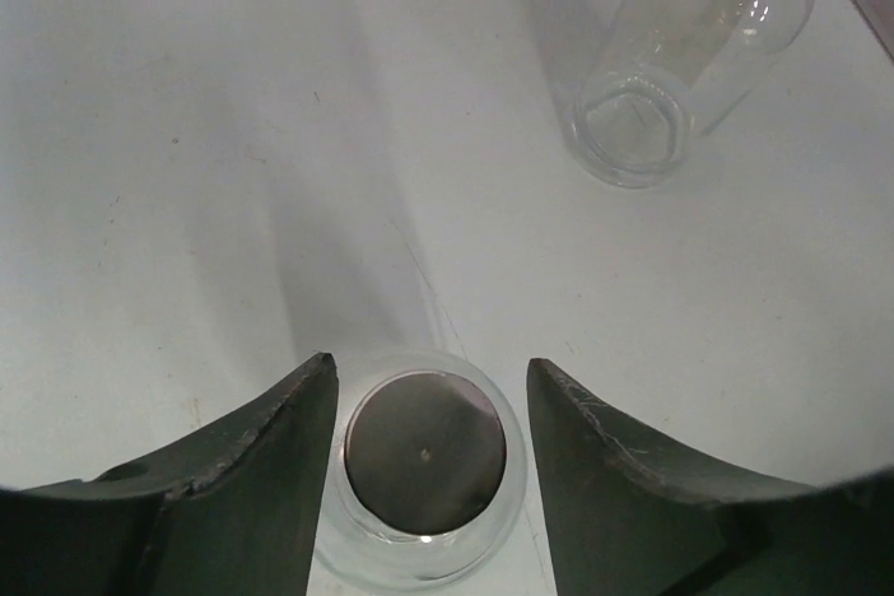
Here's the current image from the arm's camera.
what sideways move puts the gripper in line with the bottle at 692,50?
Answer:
right: 0.142 meters
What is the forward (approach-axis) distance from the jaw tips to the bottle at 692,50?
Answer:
0.212 meters
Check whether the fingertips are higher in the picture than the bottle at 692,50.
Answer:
no
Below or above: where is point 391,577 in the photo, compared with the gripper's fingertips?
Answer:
below
